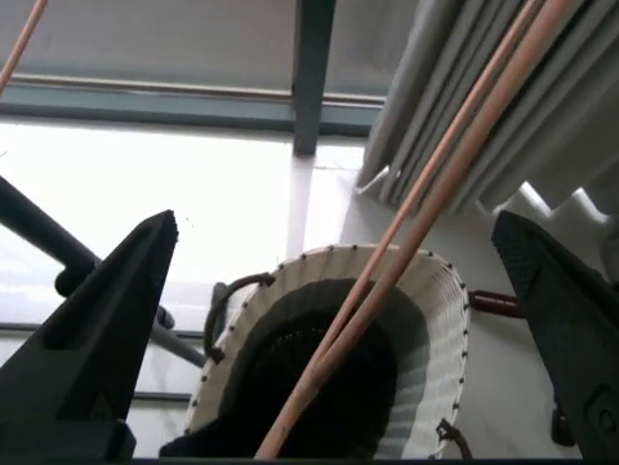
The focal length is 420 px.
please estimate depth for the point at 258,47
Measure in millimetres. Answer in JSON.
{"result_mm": 1092}
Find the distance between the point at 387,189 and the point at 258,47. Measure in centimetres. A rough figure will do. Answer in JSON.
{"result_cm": 51}
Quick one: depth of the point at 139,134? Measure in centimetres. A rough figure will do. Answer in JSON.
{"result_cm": 122}
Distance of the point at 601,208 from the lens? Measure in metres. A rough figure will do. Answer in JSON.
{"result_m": 1.19}
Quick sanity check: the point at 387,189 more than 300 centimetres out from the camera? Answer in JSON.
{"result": false}
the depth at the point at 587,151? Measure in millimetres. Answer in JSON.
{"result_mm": 980}
